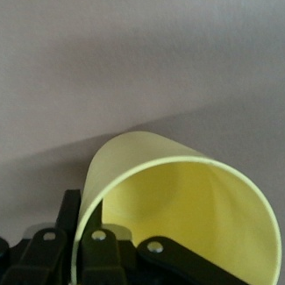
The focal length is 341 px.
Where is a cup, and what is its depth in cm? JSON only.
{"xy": [189, 207], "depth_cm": 19.8}
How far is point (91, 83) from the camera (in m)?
0.199
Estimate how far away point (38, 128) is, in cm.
19.8
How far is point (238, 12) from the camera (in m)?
0.207
